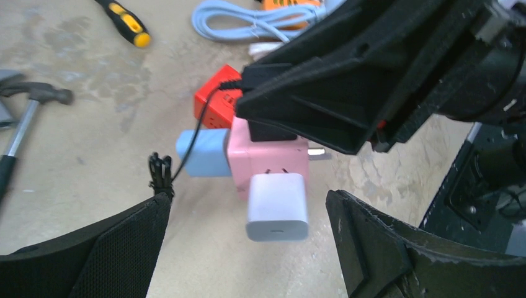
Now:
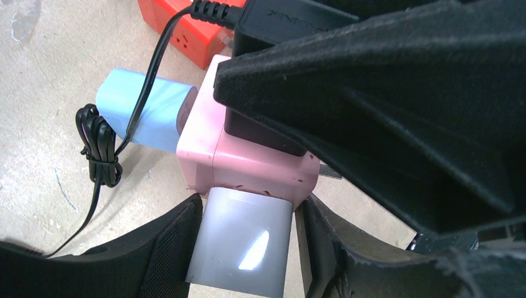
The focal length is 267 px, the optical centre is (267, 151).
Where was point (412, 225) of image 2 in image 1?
moved
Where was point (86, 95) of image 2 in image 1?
hidden
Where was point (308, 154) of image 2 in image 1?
moved
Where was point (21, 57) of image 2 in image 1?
[122, 141]
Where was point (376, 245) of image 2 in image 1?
on the gripper
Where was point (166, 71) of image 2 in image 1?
hidden
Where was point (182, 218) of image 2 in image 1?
on the gripper
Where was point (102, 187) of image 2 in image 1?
hidden
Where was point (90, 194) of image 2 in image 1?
hidden
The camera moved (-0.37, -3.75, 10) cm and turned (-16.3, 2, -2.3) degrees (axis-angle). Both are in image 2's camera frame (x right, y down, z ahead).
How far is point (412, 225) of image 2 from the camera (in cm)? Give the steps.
In image 1: it moved, so can't triangulate
Depth by eye ~ 7.9 cm
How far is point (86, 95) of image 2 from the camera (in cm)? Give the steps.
In image 1: hidden, so can't triangulate
Depth by eye ~ 19.6 cm
